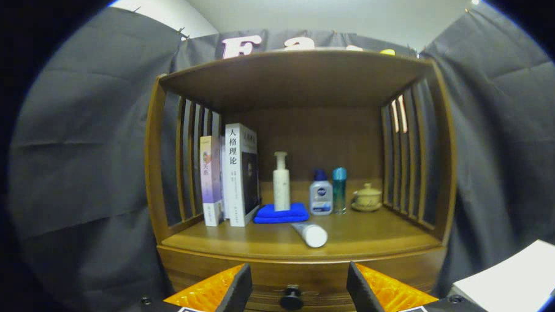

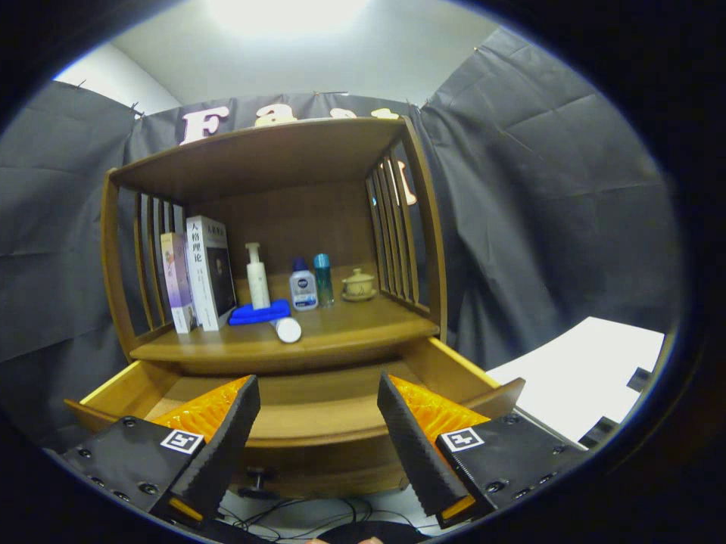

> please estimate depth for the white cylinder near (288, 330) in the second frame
34.2 centimeters
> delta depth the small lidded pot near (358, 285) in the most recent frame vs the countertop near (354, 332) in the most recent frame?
20.4 centimeters
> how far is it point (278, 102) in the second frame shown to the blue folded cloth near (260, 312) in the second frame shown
134.4 centimeters
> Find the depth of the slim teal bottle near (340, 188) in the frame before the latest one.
51.3 centimeters
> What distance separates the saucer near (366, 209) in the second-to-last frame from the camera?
49.1 centimeters
